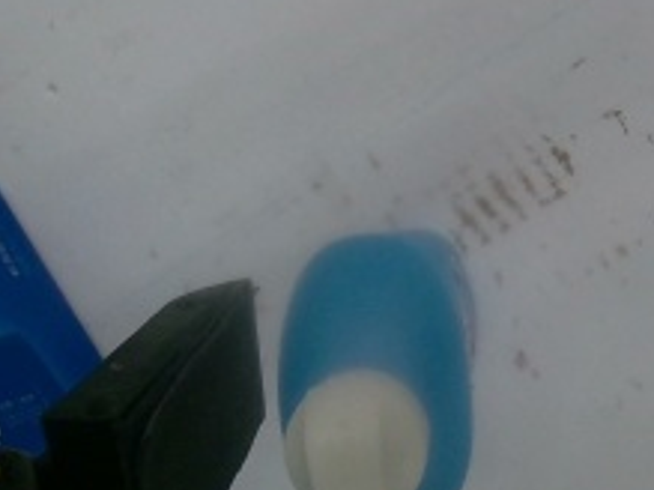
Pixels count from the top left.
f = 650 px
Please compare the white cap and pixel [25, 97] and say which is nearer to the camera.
the white cap
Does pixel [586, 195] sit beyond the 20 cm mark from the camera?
yes
